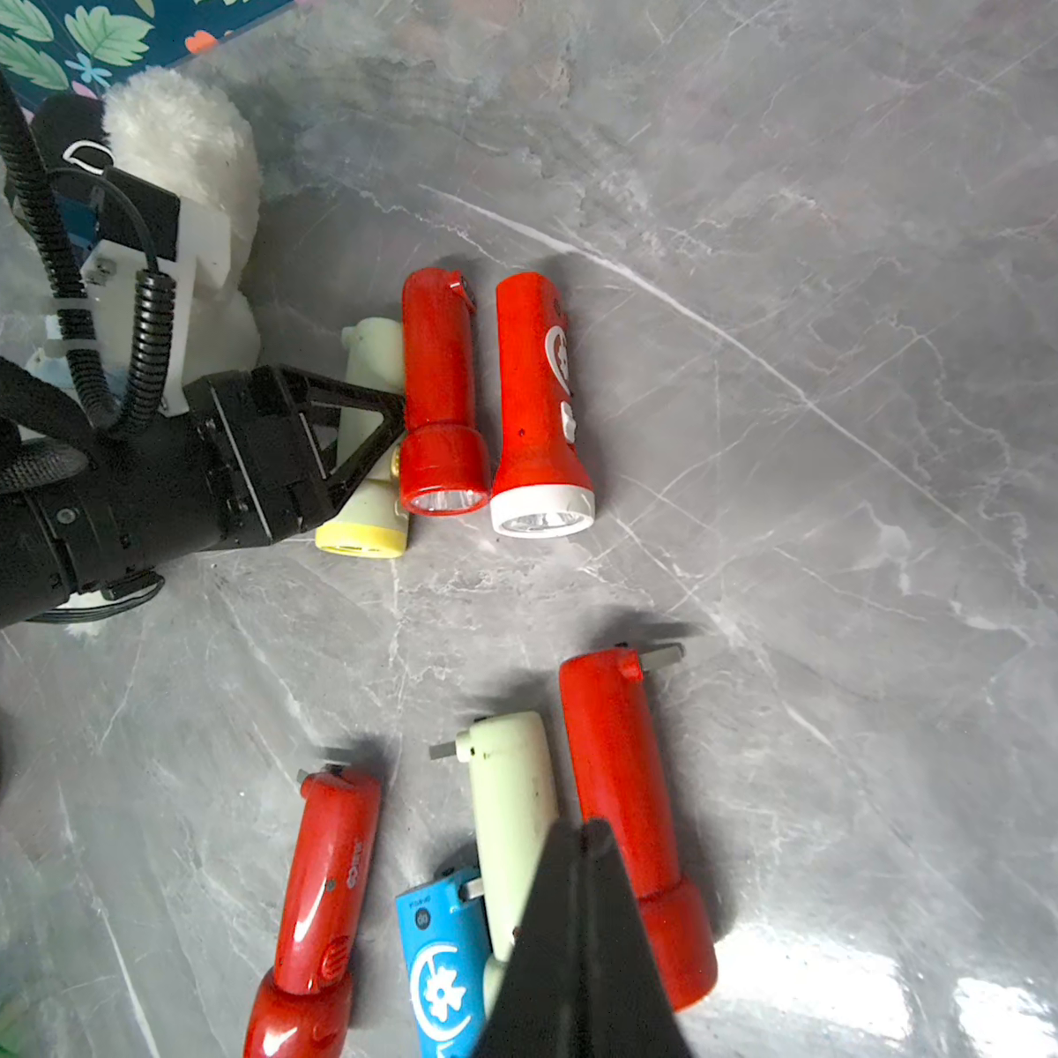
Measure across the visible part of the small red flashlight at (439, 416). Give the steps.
Actual size ≈ 12.3 cm
Edge pixels: (432, 268), (445, 515)
Size in the image = √((445 − 432)² + (515 − 268)²) = 247 px
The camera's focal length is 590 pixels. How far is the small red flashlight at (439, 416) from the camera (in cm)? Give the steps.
Distance from the camera = focal length × actual size / size in the image = 590 × 12.3 / 247 = 29.4 cm
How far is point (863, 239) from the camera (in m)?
0.259
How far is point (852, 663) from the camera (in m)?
0.236
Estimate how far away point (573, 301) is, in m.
0.313
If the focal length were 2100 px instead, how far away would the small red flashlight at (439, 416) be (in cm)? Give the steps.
Distance from the camera = focal length × actual size / size in the image = 2100 × 12.3 / 247 = 104.6 cm
